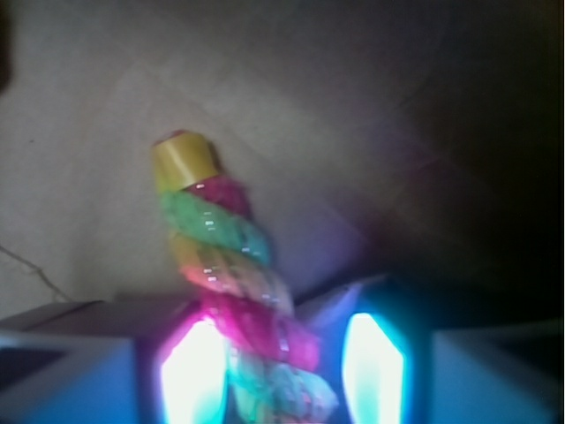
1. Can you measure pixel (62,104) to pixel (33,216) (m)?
0.028 meters.
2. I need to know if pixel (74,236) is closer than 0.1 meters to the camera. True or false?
True.
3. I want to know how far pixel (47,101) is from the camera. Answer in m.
0.063 meters.
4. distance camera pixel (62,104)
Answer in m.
0.064 meters.
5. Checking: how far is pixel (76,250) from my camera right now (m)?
0.069 meters.
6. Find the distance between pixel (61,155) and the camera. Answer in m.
0.066 meters.
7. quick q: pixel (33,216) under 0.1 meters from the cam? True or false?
True.
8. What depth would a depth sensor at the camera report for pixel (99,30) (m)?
0.062 meters.
